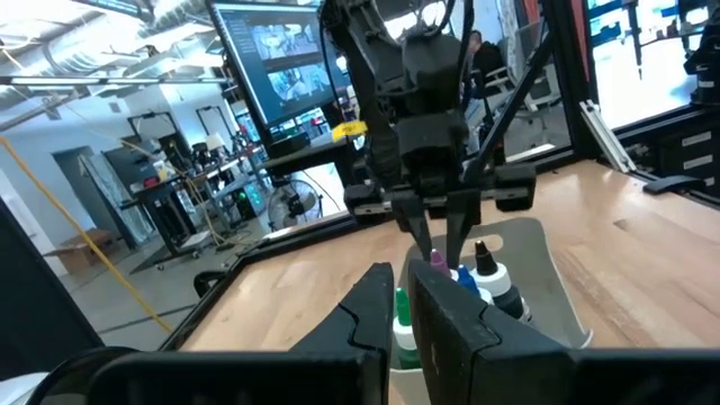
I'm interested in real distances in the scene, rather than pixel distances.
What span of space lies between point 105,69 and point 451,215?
210.34 inches

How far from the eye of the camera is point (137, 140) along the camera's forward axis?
14.500ft

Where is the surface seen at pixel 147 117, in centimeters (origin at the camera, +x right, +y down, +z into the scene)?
(-269.7, -111.8, 454.0)

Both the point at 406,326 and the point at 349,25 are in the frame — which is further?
the point at 349,25

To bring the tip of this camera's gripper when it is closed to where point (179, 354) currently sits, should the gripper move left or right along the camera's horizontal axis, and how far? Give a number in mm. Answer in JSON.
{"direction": "left", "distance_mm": 28}

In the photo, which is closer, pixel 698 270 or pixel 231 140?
pixel 698 270

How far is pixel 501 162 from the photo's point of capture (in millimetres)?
777

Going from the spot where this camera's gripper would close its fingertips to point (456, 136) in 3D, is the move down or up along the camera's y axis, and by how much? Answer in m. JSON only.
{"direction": "up", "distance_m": 0.083}

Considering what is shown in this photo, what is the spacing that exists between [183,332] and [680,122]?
0.920 meters

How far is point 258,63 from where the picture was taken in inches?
48.31

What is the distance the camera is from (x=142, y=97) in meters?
4.793

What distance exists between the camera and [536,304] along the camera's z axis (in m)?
0.366

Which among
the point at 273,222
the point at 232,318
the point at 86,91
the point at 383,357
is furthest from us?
the point at 86,91

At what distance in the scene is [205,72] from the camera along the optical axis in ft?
15.893

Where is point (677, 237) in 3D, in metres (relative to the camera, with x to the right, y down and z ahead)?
(0.334, 0.033, 0.383)

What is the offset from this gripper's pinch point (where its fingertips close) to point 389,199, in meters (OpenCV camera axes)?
(0.017, -0.026, 0.258)

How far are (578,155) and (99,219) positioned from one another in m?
5.551

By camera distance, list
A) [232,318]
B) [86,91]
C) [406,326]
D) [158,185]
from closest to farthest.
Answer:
1. [406,326]
2. [232,318]
3. [158,185]
4. [86,91]

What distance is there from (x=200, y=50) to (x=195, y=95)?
23.99 inches

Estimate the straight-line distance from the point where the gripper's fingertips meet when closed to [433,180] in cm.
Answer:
25.0

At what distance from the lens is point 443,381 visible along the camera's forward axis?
7.6 cm

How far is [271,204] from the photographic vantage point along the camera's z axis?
12.101 ft

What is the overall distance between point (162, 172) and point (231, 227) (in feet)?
3.365

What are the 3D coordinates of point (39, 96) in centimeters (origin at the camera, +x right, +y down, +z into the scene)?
(-394.2, -134.8, 440.4)

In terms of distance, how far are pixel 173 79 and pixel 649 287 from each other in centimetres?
543.7

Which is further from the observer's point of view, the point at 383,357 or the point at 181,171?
the point at 181,171

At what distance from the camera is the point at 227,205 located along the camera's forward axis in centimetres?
476.4
